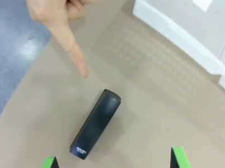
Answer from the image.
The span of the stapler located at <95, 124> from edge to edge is 3.0 cm.
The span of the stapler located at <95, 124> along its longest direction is 11.3 cm.
